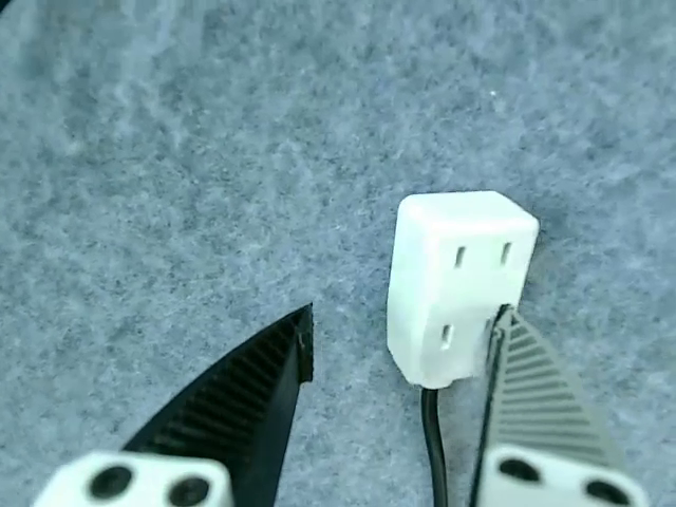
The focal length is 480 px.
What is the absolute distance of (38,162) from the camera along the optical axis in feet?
0.400

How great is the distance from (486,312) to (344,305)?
41 mm

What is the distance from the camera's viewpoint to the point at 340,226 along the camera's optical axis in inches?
5.07

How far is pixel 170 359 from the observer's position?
149 mm

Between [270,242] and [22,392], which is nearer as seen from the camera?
[270,242]

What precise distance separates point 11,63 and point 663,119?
15.6 cm

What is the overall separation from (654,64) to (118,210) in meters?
0.137

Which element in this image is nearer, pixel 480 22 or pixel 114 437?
pixel 480 22

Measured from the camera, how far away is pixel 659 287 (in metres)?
0.136

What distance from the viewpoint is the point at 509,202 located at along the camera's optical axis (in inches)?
4.68

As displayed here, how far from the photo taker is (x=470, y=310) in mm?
118

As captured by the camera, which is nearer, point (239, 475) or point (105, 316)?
point (239, 475)

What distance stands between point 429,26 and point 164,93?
0.064m

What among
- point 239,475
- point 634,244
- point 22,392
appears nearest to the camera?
point 239,475

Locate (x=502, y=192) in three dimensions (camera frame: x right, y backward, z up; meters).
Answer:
(0.043, -0.124, 0.016)

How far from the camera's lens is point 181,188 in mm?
125

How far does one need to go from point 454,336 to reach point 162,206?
0.084m

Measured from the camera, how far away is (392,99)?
0.376 ft

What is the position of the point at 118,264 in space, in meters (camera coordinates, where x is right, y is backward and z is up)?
(-0.062, -0.135, -0.003)

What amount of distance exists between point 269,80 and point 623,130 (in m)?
0.087

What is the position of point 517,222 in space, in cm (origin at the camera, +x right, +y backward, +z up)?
(4.1, -11.0, 0.7)

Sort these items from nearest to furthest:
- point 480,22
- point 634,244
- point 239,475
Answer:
point 239,475 → point 480,22 → point 634,244

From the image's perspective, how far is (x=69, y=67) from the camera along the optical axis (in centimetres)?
11.2
